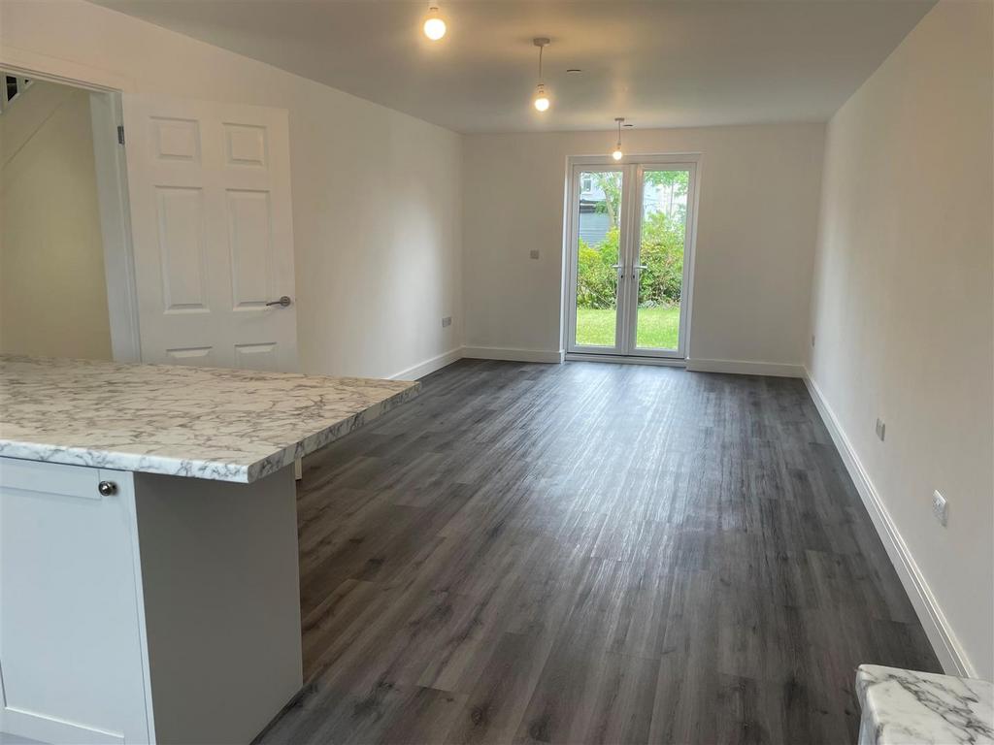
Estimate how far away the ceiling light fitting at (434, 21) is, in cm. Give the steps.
Edge pixels: (434, 5), (434, 41)
Physical span ≈ 13.7 cm
Span in pixels = 41 - 5 = 36 px
Focal length ≈ 700 px
Distance from the camera = focal length * physical span / span in pixels = 700 * 13.7 / 36 = 266.4 cm
